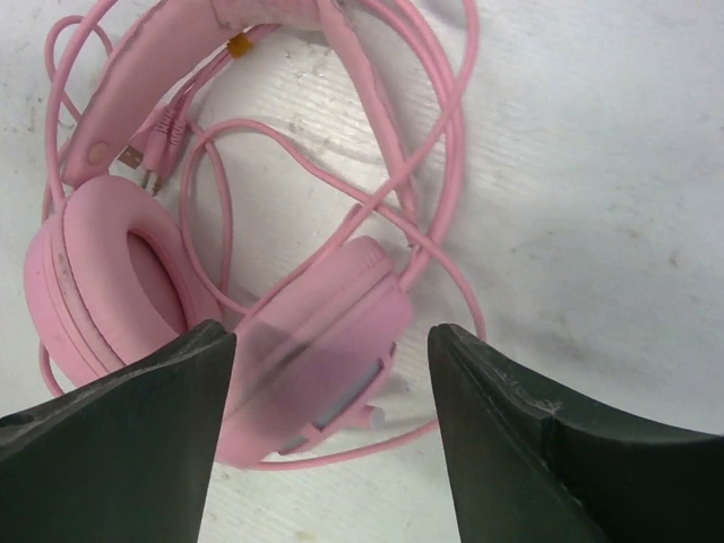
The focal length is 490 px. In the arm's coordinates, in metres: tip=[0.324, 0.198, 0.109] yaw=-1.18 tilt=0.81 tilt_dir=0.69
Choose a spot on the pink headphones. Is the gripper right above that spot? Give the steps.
Pink headphones: at (120, 289)
Spot straight below the gripper: (339, 322)
Offset right in the image: about -0.085 m
Offset up in the image: about 0.008 m
Image right, in the arm's axes = (cos(yaw), sin(yaw)) = (cos(-1.18), sin(-1.18)) = (0.381, -0.925)
Image up, in the arm's axes = (-sin(yaw), cos(yaw)) = (0.925, 0.381)
Move = offset right * image right + offset up * image up = -0.085 * (0.381, -0.925) + 0.008 * (0.925, 0.381) = (-0.025, 0.082) m
Target = tip + move = (0.324, 0.198) + (-0.025, 0.082) = (0.299, 0.280) m
Distance to move = sqrt((-0.025)^2 + 0.082^2) = 0.086 m
Lined up (within 0.02 m)? 0.086 >= 0.02, so no
